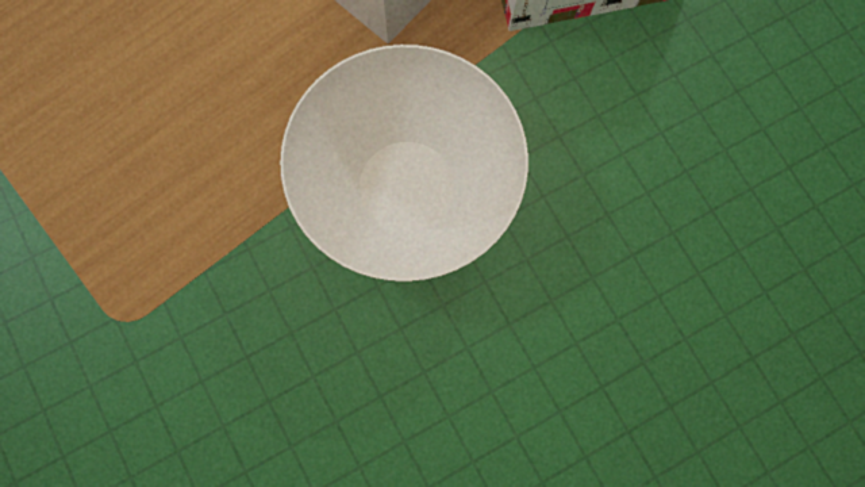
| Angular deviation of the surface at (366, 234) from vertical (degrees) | 46 |
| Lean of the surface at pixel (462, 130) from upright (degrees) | 43 |
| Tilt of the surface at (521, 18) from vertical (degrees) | 0 |
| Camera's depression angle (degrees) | 78 |
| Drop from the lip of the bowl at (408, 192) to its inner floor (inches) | 1.8 |
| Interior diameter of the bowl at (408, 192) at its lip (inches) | 4.5 |
